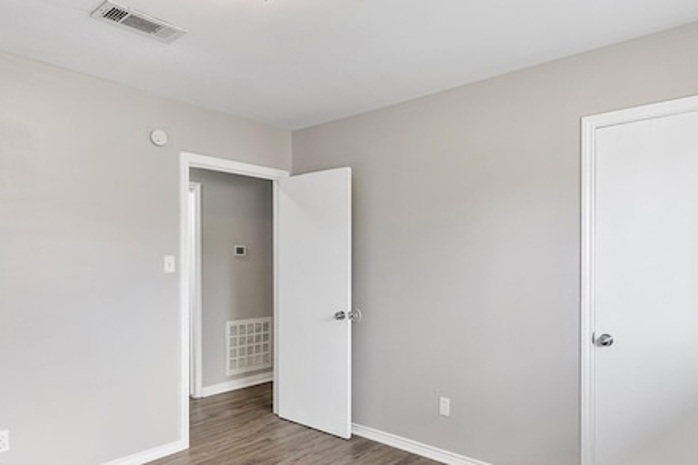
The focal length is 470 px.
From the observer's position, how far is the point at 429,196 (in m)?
3.22

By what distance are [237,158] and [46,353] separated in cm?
184

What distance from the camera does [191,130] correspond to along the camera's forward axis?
360 centimetres

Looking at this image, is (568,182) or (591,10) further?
(568,182)

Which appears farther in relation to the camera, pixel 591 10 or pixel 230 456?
pixel 230 456

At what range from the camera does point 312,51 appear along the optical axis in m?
2.69

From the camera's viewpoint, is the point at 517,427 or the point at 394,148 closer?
the point at 517,427

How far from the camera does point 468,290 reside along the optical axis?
9.70ft

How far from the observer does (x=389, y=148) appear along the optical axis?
350 centimetres

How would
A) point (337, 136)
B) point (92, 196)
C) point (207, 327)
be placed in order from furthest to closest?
point (207, 327)
point (337, 136)
point (92, 196)

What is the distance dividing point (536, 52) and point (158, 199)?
2564 mm

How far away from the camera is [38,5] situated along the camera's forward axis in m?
2.34

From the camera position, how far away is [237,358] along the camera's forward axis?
4968 mm

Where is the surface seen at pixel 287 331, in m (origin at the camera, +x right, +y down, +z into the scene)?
(-0.50, 0.84, 3.97)

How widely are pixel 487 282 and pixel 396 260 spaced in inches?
29.6

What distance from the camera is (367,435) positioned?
3.49 meters

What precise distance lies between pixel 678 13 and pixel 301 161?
2818 millimetres

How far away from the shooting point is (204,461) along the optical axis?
10.4 ft

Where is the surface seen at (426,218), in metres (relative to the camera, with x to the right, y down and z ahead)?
(0.54, -0.09, 3.23)

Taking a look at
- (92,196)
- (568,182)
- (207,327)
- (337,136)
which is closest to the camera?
(568,182)

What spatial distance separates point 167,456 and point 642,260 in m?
3.22

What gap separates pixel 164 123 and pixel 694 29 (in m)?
3.17

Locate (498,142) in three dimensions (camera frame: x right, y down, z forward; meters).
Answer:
(0.92, -0.54, 2.87)
